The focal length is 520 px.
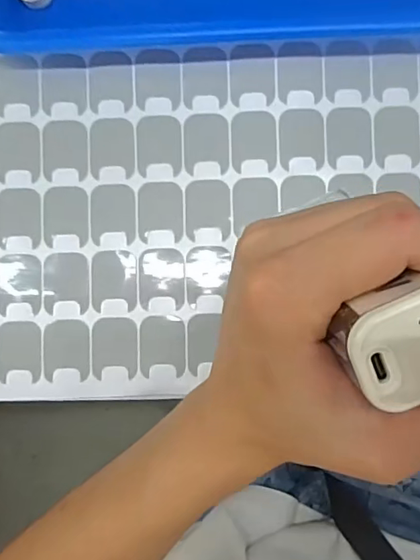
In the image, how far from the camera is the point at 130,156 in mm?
301

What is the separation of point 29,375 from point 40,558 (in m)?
0.100

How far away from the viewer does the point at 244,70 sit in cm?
29.5

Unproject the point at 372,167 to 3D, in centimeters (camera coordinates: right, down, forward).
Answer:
(9.0, -6.2, 28.4)

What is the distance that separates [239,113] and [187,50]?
4.6 cm

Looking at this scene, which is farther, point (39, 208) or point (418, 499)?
point (418, 499)

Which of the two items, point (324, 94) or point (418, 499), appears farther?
point (418, 499)

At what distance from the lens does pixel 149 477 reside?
20.2 cm

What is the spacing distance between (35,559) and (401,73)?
30.0 centimetres

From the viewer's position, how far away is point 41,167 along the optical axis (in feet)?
1.007

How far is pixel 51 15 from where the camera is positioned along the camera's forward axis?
311mm

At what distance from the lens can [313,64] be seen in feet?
0.954

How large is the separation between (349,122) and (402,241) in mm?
170

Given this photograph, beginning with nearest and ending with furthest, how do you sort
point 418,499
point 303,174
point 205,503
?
1. point 205,503
2. point 303,174
3. point 418,499

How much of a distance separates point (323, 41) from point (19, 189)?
0.187 meters

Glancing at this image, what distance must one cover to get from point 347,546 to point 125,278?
0.862 feet

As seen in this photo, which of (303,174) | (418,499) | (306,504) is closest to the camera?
(303,174)

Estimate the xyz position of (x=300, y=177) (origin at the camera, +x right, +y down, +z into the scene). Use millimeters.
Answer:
(51, -56, 288)

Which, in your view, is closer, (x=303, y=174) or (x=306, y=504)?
(x=303, y=174)

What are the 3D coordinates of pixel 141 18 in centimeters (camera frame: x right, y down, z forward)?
(-3.7, -14.7, 30.7)

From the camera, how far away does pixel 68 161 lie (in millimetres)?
306

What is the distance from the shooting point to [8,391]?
0.969 ft

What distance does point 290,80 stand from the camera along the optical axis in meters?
0.291
